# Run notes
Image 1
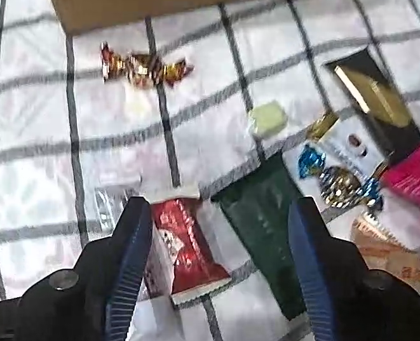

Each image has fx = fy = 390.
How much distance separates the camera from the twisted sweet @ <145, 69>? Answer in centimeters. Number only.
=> 23.6
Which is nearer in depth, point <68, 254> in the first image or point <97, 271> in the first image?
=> point <97, 271> in the first image
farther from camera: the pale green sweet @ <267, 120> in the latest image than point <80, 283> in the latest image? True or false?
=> True
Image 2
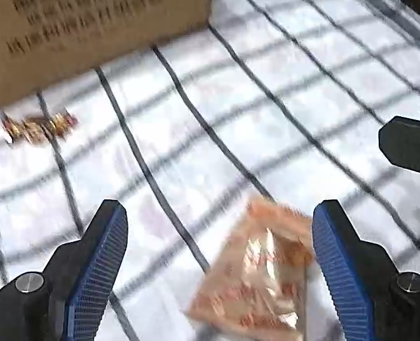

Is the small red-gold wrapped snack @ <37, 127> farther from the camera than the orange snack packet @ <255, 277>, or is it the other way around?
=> small red-gold wrapped snack
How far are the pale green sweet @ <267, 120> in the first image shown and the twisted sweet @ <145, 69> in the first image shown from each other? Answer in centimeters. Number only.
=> 8.2
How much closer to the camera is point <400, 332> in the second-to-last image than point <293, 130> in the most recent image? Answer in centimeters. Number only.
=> 21.6
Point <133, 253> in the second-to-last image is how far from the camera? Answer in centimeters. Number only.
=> 10.3
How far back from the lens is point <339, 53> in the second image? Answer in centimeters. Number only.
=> 32.8
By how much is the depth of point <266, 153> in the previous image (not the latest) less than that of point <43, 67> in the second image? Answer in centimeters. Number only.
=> 3.9
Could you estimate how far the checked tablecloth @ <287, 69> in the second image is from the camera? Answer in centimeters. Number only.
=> 31.7
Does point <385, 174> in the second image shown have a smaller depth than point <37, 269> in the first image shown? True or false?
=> False
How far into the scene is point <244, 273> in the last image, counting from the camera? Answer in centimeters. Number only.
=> 19.0
